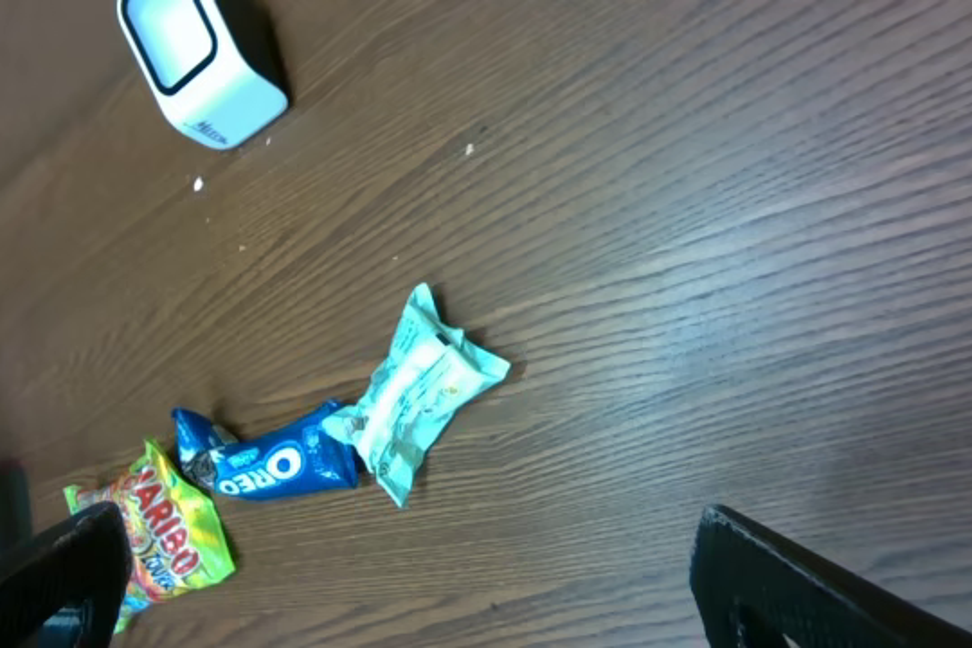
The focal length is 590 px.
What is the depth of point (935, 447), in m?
0.249
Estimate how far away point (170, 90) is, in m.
0.446
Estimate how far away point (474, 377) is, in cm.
33.7
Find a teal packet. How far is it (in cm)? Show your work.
Location: (438, 369)
Edges: (362, 456), (462, 330)
Size in the image = √((462 - 362)² + (456 - 330)²) = 161 px
Real size ≈ 10.0 cm
Depth = focal length × real size / size in the image = 590 × 10.0 / 161 = 36.6 cm
